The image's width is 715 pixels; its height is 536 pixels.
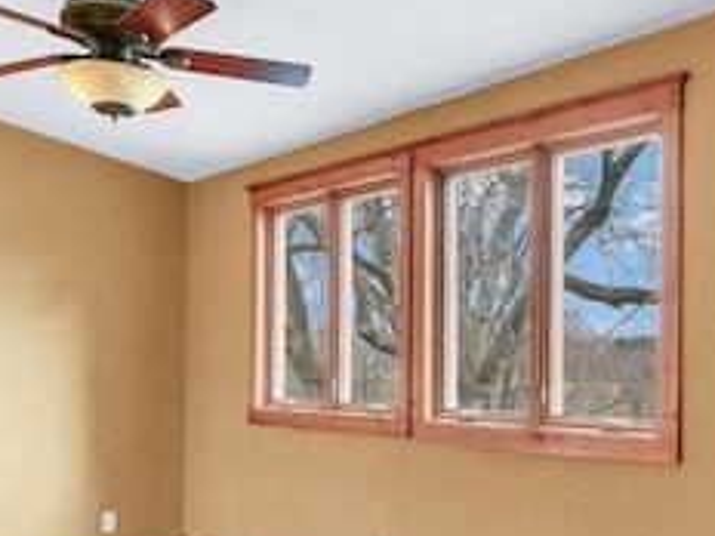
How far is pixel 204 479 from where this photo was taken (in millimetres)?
5489

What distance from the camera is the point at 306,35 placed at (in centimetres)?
359

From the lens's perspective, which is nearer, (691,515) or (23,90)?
(691,515)

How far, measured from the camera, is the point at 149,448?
18.3 ft

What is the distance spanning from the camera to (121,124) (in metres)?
4.98

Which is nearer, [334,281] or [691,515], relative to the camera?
[691,515]

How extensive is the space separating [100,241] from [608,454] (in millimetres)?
3429

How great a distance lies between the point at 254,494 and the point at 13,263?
182 centimetres

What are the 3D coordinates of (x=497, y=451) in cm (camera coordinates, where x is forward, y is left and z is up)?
(365, -60, -77)

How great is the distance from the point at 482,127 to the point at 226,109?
51.4 inches

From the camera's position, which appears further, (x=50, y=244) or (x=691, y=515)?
(x=50, y=244)

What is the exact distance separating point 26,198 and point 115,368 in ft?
3.52

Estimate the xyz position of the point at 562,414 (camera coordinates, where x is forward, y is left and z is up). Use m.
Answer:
(3.53, -0.84, -0.60)

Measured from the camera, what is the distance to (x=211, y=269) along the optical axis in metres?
5.61

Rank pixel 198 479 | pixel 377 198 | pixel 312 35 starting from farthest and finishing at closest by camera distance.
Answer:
pixel 198 479
pixel 377 198
pixel 312 35

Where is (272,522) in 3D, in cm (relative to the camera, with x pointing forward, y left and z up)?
(490, 45, -141)

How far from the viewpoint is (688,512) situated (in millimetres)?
2914

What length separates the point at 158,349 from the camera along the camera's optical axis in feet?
18.6

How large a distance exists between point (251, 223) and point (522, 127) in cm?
207

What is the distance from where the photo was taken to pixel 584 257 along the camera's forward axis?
352cm

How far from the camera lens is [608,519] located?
3.18m

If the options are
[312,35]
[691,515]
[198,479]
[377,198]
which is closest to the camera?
[691,515]

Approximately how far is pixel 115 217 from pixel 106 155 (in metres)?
0.36
